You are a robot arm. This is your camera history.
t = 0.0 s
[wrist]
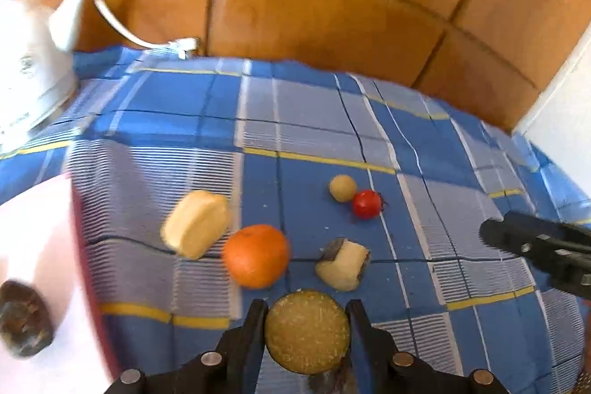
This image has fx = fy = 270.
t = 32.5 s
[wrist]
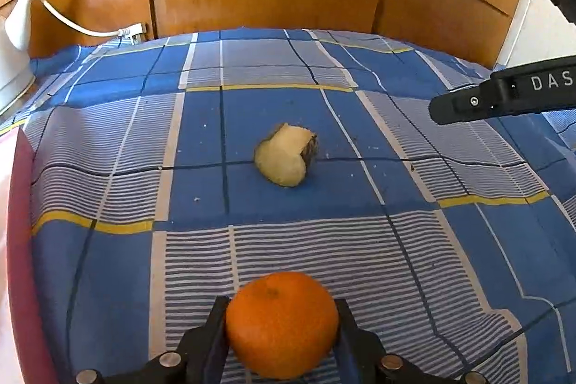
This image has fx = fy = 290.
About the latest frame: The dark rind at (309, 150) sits 0.16 m from the camera.
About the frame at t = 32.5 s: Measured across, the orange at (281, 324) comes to 0.04 m.
